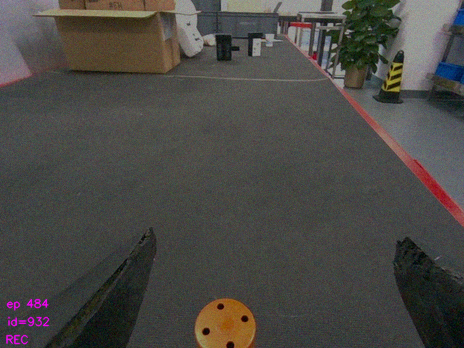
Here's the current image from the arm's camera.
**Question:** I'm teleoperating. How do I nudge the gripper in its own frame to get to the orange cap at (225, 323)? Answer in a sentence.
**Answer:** The fingertips need to go 1.7 cm left, 13.6 cm down and 5.9 cm forward.

